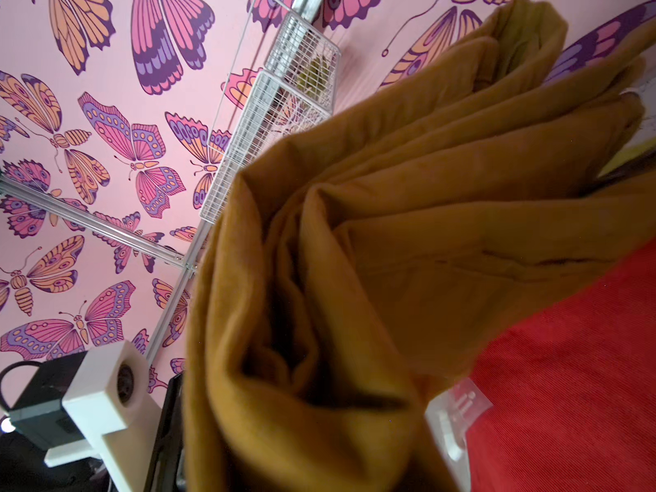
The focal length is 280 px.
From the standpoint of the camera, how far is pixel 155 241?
841 millimetres

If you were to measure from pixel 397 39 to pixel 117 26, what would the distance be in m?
0.436

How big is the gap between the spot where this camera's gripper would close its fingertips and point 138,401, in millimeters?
96

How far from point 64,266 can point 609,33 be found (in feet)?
3.863

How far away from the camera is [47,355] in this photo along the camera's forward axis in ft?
2.029

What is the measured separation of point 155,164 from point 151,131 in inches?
3.40

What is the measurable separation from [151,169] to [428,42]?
61.6 cm

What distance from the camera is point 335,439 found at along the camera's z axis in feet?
0.214

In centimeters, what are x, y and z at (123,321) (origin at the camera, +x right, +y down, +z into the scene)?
(-59.5, 20.4, 73.9)

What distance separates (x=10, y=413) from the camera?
102 millimetres

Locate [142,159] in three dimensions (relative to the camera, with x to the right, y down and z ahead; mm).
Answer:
(-438, -190, 601)

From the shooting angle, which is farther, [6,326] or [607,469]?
[6,326]

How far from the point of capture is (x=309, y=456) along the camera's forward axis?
2.39 inches

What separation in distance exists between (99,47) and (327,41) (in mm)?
401

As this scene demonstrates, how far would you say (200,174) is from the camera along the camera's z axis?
0.620m

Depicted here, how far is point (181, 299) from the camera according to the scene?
2.796 ft

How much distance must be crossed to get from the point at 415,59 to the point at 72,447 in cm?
50.6

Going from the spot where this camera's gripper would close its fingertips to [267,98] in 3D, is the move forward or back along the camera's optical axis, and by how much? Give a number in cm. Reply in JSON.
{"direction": "forward", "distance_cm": 33.1}

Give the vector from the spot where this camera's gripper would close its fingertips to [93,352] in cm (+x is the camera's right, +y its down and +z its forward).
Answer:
(-10.5, 0.0, 2.8)

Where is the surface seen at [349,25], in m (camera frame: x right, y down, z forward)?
(0.027, -0.284, 0.382)

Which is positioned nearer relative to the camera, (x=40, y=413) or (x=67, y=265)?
(x=40, y=413)

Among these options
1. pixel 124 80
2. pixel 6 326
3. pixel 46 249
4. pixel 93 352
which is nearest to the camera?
pixel 93 352

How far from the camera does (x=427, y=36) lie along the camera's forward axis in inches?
15.20

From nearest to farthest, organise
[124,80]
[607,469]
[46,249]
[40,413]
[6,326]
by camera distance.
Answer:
[40,413], [607,469], [124,80], [6,326], [46,249]

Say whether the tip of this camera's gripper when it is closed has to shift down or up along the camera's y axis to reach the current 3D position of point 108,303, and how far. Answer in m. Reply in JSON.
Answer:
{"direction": "down", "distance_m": 0.106}

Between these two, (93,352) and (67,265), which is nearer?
(93,352)

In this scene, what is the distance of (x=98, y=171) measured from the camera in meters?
0.638
